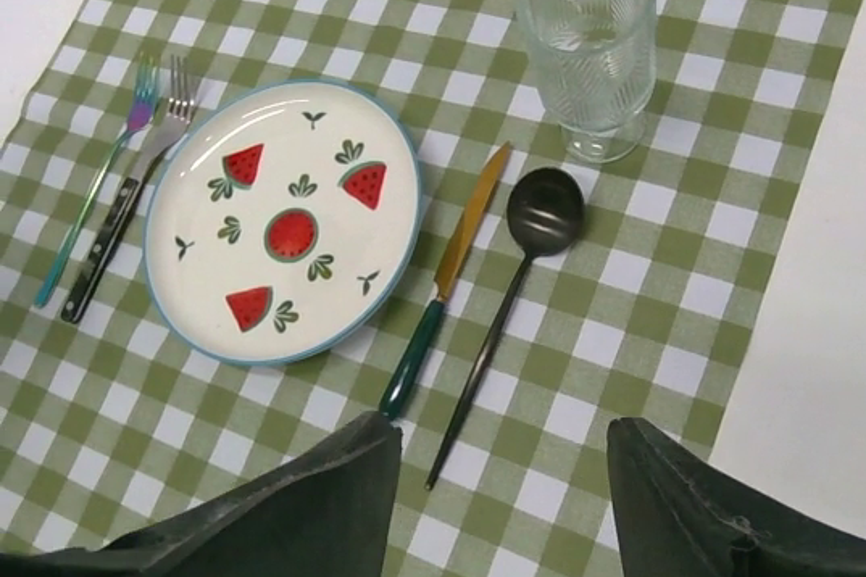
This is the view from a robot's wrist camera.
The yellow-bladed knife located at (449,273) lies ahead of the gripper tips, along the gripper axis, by 21.4cm.
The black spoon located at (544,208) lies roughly 25.2cm from the fingertips.
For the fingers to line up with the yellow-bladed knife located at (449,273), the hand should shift 3.8cm to the left.
